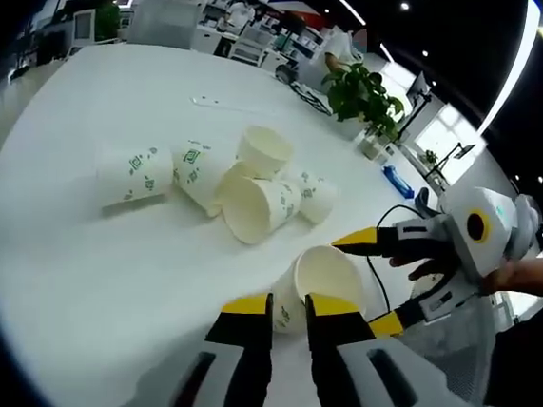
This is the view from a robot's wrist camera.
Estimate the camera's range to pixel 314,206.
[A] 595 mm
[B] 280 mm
[B]
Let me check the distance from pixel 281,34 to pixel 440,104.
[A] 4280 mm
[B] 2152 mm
[A]
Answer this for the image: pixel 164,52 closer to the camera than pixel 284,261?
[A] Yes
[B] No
[B]
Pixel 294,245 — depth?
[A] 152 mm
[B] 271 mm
[B]
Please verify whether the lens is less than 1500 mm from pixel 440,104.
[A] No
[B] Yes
[A]
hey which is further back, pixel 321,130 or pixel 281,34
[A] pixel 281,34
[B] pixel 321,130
[A]
